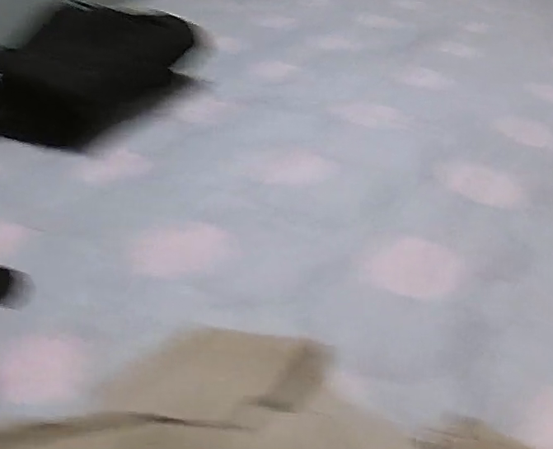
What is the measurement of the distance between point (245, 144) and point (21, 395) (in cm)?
36.5

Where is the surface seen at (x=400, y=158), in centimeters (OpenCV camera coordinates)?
(12.4, -6.9, 61.9)

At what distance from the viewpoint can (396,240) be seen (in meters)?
0.50

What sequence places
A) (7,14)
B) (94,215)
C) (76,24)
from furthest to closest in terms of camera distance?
(7,14), (76,24), (94,215)

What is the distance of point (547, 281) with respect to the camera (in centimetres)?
46.0

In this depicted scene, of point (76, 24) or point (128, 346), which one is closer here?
point (128, 346)

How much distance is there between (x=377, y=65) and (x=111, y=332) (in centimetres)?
57.8

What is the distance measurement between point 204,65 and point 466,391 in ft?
2.13

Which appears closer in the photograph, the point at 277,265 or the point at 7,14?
the point at 277,265

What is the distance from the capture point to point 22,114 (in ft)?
2.27

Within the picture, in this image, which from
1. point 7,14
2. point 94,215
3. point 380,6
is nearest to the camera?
point 94,215

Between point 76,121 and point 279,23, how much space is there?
20.49 inches

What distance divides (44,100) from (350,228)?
0.37 m

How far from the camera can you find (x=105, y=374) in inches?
15.64

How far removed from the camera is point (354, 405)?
0.36 metres

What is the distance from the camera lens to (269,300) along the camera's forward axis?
0.45m

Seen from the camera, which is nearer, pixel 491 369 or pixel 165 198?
pixel 491 369

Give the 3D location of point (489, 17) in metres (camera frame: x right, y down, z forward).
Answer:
(0.401, -0.403, 1.085)

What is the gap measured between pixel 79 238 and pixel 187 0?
88.5 centimetres

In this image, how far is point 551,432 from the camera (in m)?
0.34

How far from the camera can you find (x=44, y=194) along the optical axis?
0.60m

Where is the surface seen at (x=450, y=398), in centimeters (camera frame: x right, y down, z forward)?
(11.0, 10.5, 36.9)

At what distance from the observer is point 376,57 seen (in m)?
0.88
